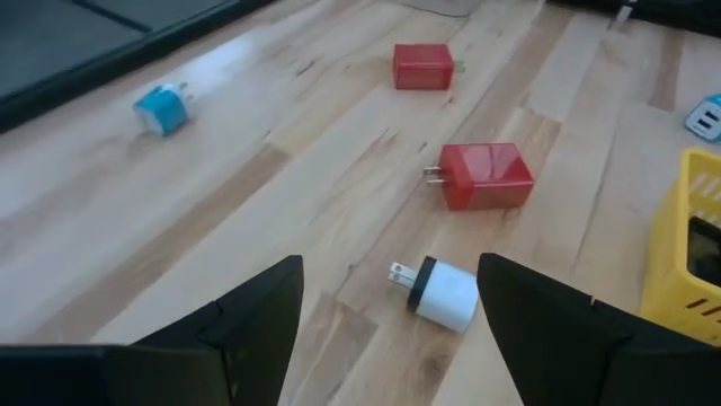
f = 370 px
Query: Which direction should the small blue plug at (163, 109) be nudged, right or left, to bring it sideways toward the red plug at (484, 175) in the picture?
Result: right
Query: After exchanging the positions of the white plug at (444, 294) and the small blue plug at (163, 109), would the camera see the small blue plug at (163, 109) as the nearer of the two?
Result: yes
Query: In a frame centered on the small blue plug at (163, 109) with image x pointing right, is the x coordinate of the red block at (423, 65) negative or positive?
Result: positive
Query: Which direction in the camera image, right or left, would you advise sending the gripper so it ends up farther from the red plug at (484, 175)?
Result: left
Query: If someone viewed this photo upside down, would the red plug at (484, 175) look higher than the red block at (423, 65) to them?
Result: yes
